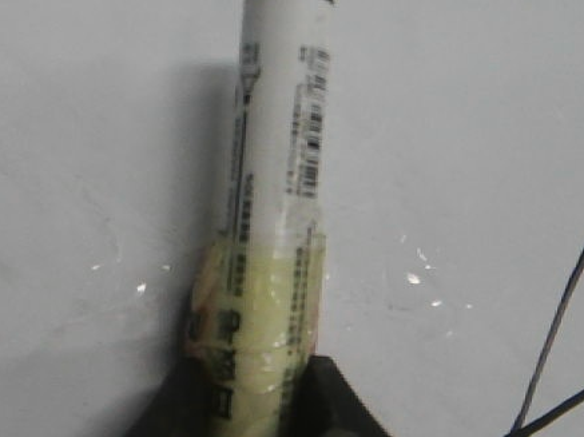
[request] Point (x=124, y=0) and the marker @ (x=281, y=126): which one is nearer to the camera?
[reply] marker @ (x=281, y=126)
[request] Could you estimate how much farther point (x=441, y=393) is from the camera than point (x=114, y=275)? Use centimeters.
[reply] 2.4
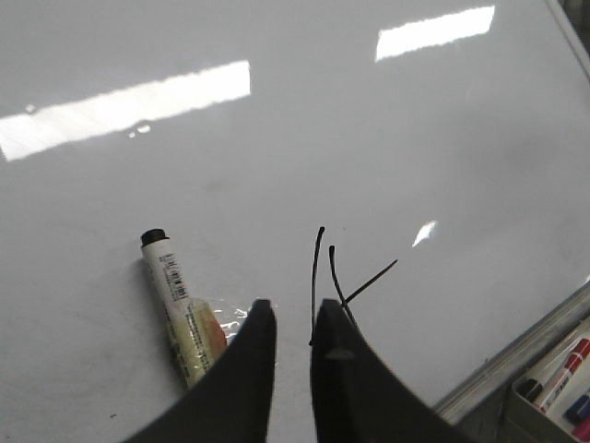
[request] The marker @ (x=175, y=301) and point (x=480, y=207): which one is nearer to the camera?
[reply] marker @ (x=175, y=301)
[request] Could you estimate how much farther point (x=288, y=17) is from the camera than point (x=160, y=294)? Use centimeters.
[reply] 10.9
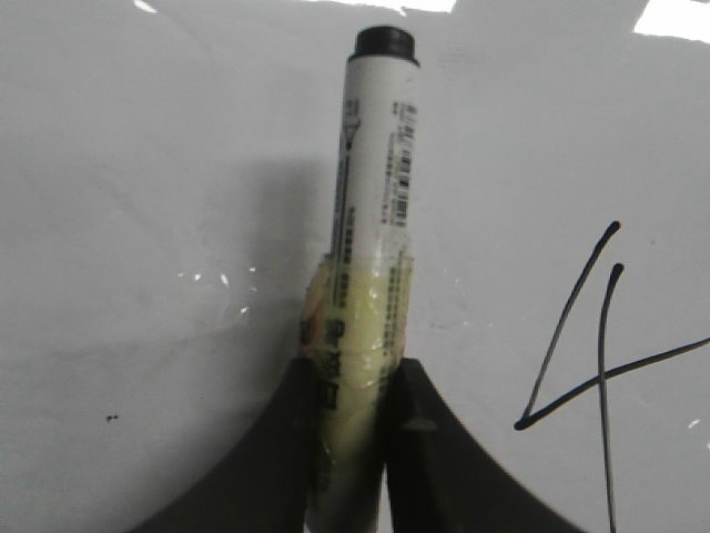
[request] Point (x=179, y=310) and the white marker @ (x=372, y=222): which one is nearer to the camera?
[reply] white marker @ (x=372, y=222)
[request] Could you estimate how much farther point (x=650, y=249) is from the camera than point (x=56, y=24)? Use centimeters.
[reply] 6.4
